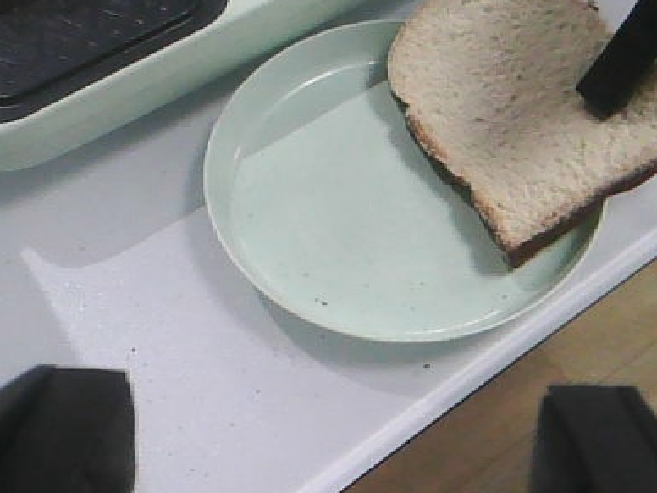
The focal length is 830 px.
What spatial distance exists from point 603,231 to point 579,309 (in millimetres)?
44

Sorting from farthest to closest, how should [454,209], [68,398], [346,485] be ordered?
[454,209] > [346,485] > [68,398]

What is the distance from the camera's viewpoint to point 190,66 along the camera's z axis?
388mm

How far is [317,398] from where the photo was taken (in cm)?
34.6

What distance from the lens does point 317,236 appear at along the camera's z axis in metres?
0.38

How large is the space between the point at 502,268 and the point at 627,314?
932 mm

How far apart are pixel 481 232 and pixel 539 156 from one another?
4.3 centimetres

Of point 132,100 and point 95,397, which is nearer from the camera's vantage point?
point 95,397

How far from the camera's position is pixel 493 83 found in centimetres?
38.8

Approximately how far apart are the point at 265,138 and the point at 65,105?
0.10 m

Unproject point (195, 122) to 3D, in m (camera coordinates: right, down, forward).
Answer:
(-0.068, -0.063, 0.426)

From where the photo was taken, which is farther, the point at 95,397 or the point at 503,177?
the point at 503,177

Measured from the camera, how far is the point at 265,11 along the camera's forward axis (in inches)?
15.46

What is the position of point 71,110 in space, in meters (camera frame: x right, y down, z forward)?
(-0.112, -0.059, 0.365)

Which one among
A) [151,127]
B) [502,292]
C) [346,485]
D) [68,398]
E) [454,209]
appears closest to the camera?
[68,398]

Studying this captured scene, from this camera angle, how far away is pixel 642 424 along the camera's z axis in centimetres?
9.8

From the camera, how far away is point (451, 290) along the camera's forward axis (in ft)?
1.19

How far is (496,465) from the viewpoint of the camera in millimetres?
1112

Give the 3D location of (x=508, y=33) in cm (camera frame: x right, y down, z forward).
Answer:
(8.7, -10.3, 39.9)

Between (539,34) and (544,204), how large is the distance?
92 millimetres

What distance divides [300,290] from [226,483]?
8.7cm

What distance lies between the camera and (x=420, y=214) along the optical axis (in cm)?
38.7

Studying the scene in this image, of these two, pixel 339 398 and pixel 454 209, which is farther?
pixel 454 209
